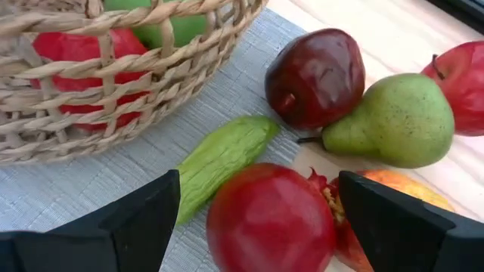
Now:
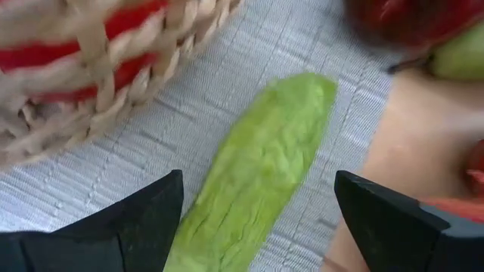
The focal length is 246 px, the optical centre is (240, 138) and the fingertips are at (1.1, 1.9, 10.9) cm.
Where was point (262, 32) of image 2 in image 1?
[218, 105]
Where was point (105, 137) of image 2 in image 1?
[103, 155]
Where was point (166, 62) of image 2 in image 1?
[147, 117]
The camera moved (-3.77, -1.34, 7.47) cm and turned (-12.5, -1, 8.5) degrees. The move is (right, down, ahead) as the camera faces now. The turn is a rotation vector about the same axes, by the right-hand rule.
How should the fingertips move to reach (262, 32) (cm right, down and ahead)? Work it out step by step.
Match in image 1: (218, 105)
Lens distortion: small
Corrected for the turn = (218, 105) rotated by (12.5, 1, -8.5) degrees = (212, 52)
Shift in x = 212 - 262 = -50 px
Pixels from centre = 212 - 240 = -28 px
Depth = (focal length * move right - pixels from centre * move ahead) / shift = (246 * (-3.77) - (-28) * 7.47) / (-50) = (-927.42 - (-209.16)) / (-50) = -718.26 / (-50) = 14.4 cm
Right of the camera = (x - centre x) * depth / focal length = (262 - 240) * 14.4 / 246 = 1.3 cm
Down from the camera = (y - centre y) * depth / focal length = (32 - 138) * 14.4 / 246 = -6.2 cm
From the fingertips = (right, down, depth) - fingertips = (1.3, -6.2, 14.4) - (1.1, 1.9, 10.9) = (0.2, -8.1, 3.5) cm
Would closing now pinch that exact spot? no
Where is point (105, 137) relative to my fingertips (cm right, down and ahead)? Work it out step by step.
Match in image 1: (103, 155)
Lens distortion: small
Corrected for the turn = (103, 155) rotated by (12.5, 1, -8.5) degrees = (109, 121)
Shift in y = 121 - 137 = -16 px
Pixels from centre = 121 - 138 = -17 px
Depth = (focal length * move down - pixels from centre * move ahead) / shift = (246 * (-1.34) - (-17) * 7.47) / (-16) = (-329.64 - (-126.99)) / (-16) = -202.65 / (-16) = 12.7 cm
Right of the camera = (x - centre x) * depth / focal length = (105 - 240) * 12.7 / 246 = -7.0 cm
Down from the camera = (y - centre y) * depth / focal length = (137 - 138) * 12.7 / 246 = -0.1 cm
From the fingertips = (right, down, depth) - fingertips = (-7.0, -0.1, 12.7) - (1.1, 1.9, 10.9) = (-8.1, -2.0, 1.8) cm
Would closing now pinch that exact spot? no
